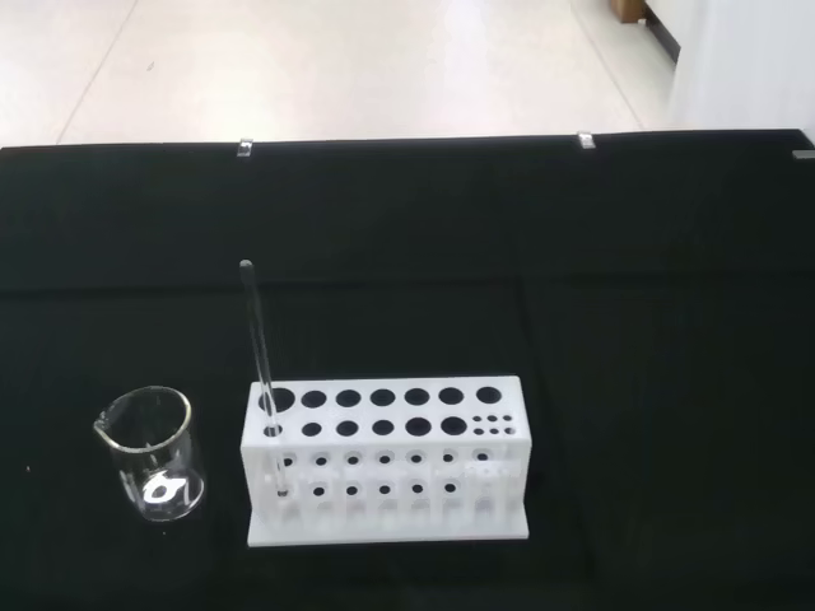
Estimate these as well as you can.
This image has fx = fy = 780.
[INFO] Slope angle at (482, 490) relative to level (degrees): 79
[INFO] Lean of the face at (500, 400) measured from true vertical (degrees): 87
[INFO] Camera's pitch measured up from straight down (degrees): 49
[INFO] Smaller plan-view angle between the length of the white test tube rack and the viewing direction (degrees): 87
